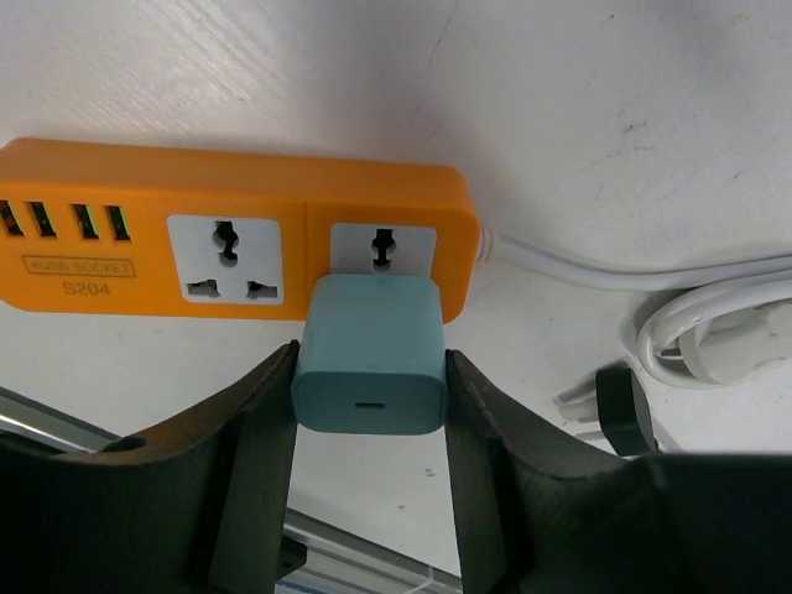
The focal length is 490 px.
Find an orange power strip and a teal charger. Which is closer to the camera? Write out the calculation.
Orange power strip: pixel (114, 229), depth ≈ 14.7 cm
Teal charger: pixel (369, 376), depth ≈ 12.4 cm
Compare the depths: 12.4 < 14.7
Closer: teal charger
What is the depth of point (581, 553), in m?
0.05
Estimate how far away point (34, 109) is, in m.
0.15
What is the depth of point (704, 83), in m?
0.16
